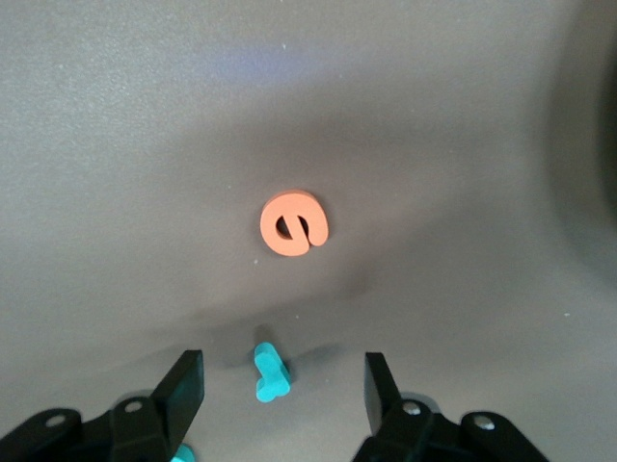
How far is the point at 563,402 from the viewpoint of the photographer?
0.648 feet

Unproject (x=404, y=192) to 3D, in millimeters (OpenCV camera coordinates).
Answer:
(38, -16, 153)

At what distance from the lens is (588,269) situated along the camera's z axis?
17.2 cm

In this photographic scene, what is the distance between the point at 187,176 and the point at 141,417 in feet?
0.27

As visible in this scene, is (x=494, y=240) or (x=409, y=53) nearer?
(x=409, y=53)

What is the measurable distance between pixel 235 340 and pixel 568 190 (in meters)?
0.16

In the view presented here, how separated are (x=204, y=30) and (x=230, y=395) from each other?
0.507ft

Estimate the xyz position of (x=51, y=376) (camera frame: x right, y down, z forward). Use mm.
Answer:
(-115, 64, 164)

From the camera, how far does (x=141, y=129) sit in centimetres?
13.6

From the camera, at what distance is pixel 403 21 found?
0.13 metres

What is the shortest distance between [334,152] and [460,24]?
65 mm

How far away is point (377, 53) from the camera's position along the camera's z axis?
135 mm

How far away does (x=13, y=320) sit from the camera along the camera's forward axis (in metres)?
0.15

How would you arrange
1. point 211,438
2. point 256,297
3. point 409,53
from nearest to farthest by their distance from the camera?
1. point 409,53
2. point 256,297
3. point 211,438

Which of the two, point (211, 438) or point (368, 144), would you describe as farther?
point (211, 438)

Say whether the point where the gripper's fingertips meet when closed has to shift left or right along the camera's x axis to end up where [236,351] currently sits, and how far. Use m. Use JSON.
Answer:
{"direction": "left", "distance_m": 0.023}

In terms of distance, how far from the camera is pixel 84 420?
172 mm

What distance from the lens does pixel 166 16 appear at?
0.12m

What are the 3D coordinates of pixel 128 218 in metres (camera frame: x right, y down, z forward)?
(-0.071, -0.006, 0.145)

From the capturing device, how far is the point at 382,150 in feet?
0.48

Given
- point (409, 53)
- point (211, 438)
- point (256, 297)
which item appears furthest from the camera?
point (211, 438)

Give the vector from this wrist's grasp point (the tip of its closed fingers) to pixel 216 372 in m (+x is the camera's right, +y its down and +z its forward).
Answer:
(-0.033, 0.005, 0.007)

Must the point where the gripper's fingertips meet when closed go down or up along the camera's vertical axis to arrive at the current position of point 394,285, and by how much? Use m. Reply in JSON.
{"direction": "up", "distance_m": 0.036}

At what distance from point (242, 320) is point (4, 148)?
0.11 meters

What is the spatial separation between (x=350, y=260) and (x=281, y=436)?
0.328 ft

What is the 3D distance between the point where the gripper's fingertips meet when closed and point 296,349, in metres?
0.01

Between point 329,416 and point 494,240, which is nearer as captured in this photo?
point 494,240
